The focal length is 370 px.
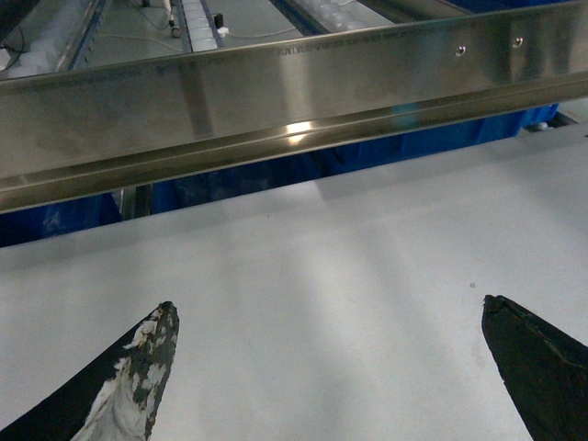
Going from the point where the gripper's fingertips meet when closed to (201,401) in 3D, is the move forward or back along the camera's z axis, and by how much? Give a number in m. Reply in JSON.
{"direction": "forward", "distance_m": 0.179}

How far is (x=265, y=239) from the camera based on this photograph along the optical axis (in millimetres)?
373

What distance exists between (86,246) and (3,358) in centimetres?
11.3

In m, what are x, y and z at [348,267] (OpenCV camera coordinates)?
(0.044, 0.038, 0.355)

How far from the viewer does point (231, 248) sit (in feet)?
1.199

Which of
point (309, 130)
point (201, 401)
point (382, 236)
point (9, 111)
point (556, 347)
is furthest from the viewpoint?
point (382, 236)

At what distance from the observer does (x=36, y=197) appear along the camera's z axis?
28.5 cm

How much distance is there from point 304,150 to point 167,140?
0.359 ft

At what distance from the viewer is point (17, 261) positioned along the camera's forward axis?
13.81 inches

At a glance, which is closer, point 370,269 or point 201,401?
point 201,401

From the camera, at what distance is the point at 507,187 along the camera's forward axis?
16.84 inches

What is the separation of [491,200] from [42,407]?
1.440ft

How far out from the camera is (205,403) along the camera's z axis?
0.913ft

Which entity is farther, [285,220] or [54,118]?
[285,220]

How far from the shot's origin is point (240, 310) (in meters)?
0.326

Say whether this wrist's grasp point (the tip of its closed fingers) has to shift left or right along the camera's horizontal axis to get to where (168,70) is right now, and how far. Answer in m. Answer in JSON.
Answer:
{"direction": "left", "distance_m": 0.100}

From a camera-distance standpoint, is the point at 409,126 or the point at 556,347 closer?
the point at 556,347

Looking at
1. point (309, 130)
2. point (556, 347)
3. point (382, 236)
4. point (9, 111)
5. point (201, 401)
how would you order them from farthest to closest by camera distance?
point (382, 236), point (309, 130), point (201, 401), point (9, 111), point (556, 347)

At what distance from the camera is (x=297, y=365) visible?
0.298 m

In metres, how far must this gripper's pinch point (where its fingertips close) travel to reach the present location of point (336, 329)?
0.227

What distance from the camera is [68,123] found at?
256 mm

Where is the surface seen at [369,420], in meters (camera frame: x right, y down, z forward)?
(0.050, 0.142, 0.273)

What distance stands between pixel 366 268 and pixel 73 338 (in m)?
0.261

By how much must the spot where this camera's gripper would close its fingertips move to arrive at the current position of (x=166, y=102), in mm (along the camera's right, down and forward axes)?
(-106, -113, 166)

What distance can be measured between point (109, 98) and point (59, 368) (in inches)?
8.42

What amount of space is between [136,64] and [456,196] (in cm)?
33.9

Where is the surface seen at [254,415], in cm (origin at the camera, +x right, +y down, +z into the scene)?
(-3.5, 13.9, 27.4)
